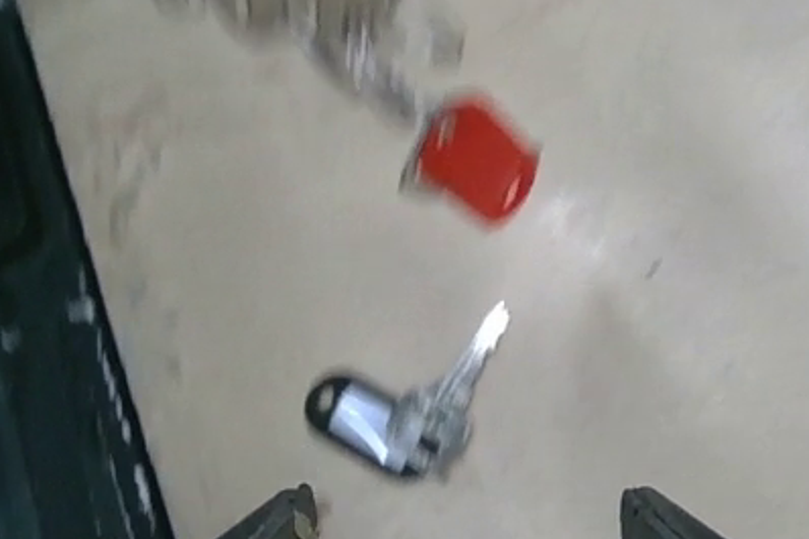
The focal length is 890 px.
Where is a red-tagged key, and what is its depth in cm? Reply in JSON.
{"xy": [472, 159], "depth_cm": 28.8}
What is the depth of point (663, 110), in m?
0.28
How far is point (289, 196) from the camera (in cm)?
31.1
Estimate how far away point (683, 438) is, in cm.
24.4
